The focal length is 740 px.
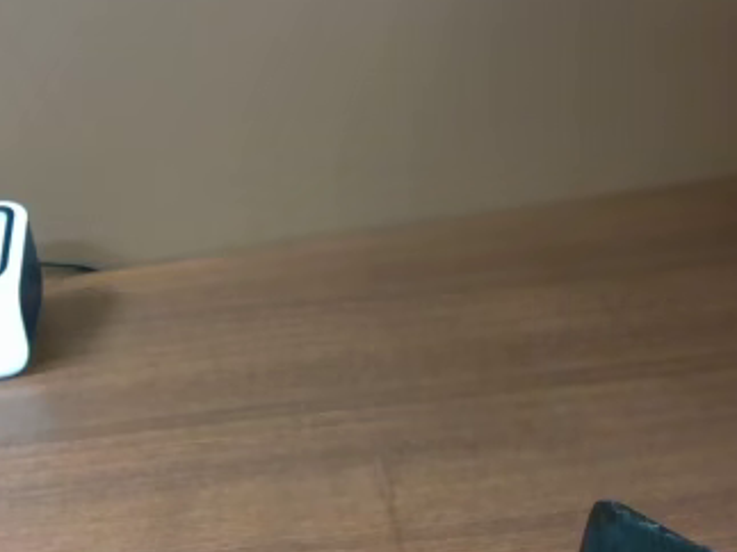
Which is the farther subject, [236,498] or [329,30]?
[329,30]

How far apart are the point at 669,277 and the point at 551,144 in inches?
6.18

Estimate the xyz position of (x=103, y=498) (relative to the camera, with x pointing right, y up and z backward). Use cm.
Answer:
(-13.6, -11.5, -36.4)

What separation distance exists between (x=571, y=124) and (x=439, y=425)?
0.332 m

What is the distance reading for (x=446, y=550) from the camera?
1.098 feet

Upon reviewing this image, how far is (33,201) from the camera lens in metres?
0.572

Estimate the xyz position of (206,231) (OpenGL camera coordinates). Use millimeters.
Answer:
(-138, 38, -616)

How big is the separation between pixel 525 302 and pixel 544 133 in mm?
182

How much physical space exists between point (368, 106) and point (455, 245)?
0.130 metres

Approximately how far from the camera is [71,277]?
60.2 centimetres

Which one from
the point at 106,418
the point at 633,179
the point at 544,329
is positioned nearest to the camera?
the point at 106,418

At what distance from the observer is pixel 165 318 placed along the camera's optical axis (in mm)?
529

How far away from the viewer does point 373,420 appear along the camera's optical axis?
0.415 metres

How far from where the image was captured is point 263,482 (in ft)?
1.226

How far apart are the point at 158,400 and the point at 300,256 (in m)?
0.205

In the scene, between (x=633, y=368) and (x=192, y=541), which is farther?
(x=633, y=368)

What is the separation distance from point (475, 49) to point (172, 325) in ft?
1.038

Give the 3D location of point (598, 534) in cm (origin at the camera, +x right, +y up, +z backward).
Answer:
(2.7, -3.2, -9.8)

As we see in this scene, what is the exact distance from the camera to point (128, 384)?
17.89 inches

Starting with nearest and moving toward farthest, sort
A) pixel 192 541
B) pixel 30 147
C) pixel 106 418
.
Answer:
pixel 192 541 < pixel 106 418 < pixel 30 147

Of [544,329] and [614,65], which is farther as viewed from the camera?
[614,65]

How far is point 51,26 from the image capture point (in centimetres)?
51.8

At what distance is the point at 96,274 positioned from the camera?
1.980 feet
